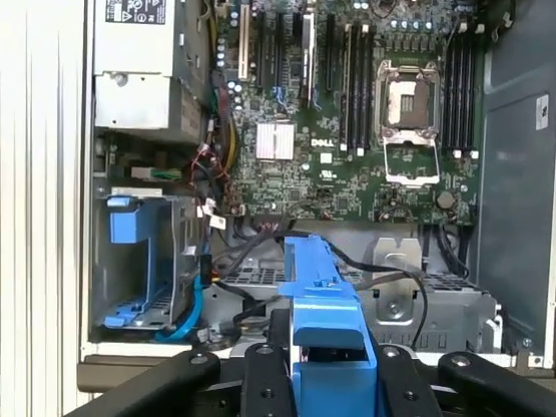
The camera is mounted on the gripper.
Relative to the camera, is the blue caddy at x=325, y=324 nearer than the point at x=518, y=86?
Yes.

Need depth of the point at x=442, y=243 from the camera. [cm] Number only.
50.4

In this picture, how far from the camera is the point at x=101, y=171 (cm)? Number only.
35.8

Work out which of the point at x=176, y=56 and the point at x=275, y=108 is closer to the camera.
point at x=176, y=56

